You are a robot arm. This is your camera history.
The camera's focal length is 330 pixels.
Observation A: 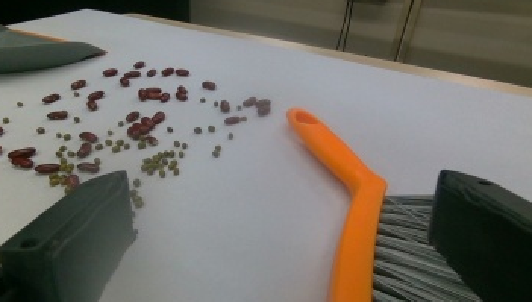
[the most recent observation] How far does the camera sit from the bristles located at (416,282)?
15.3 centimetres
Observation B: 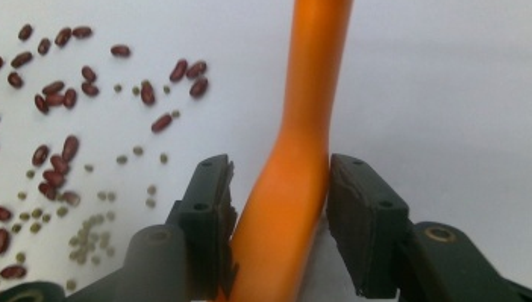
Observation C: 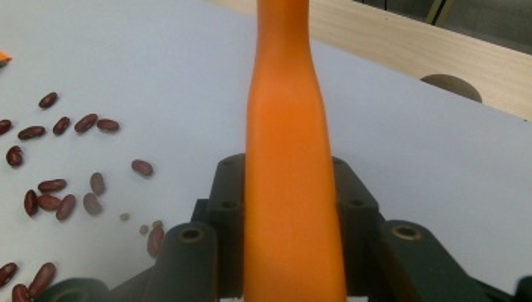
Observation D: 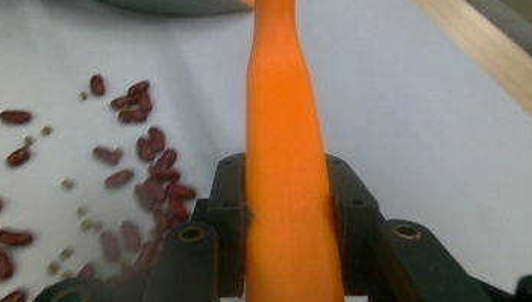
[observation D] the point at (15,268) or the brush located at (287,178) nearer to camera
the brush located at (287,178)
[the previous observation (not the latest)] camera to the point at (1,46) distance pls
27.5 centimetres
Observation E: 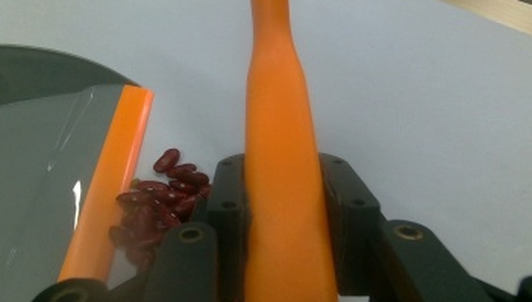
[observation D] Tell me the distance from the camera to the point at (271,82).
9.2 centimetres
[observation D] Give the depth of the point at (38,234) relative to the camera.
15.1 centimetres
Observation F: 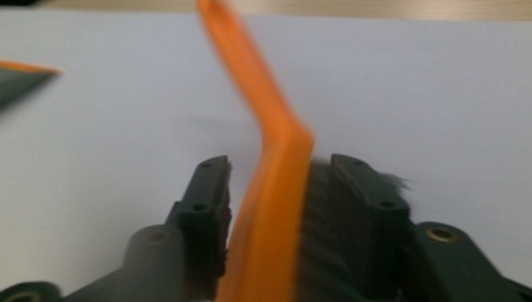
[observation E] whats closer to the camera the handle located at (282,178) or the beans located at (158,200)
the handle
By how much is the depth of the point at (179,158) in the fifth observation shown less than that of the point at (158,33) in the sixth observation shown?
17.4 centimetres
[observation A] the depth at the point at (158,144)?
24.3 centimetres
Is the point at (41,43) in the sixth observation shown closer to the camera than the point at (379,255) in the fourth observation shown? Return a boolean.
false
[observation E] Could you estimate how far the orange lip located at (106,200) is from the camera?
15.1 centimetres
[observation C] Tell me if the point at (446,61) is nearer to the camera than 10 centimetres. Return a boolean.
false
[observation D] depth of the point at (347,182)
8.6 centimetres
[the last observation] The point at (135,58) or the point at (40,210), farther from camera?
the point at (135,58)
